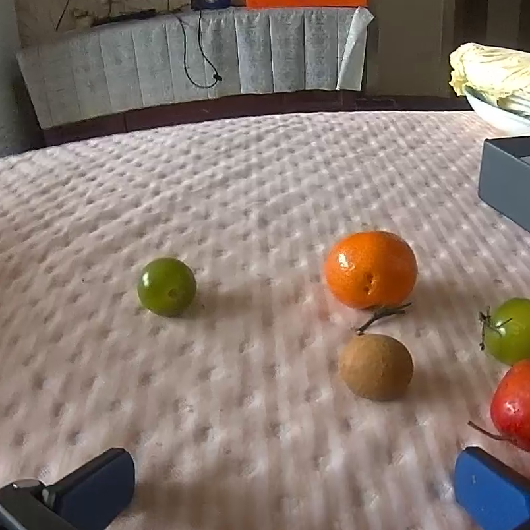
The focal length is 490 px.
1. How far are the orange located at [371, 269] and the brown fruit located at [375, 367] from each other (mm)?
about 47mm
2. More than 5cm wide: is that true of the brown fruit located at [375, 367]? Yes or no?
no
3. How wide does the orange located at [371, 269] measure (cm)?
about 4.0cm
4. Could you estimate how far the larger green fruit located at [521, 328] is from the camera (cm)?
about 18.1cm
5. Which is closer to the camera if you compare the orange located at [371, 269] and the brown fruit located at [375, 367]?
the brown fruit
